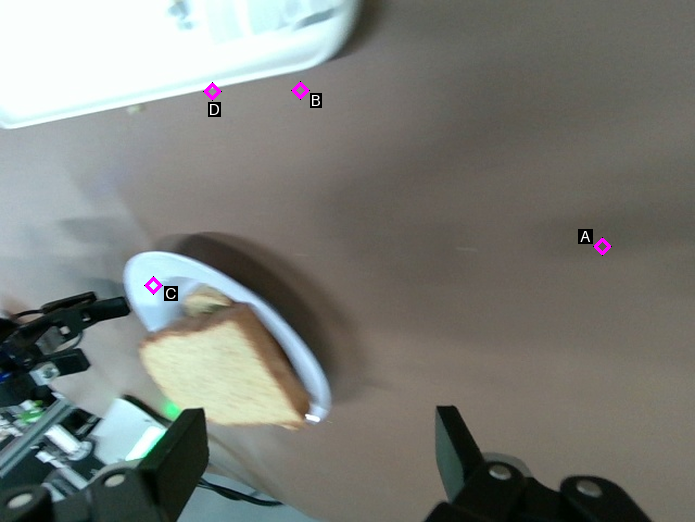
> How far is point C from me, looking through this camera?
Around 38.9 cm
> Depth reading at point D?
Around 24.7 cm
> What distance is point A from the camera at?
Around 19.6 cm
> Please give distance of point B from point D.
Around 6.3 cm
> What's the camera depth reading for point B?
Around 21.9 cm
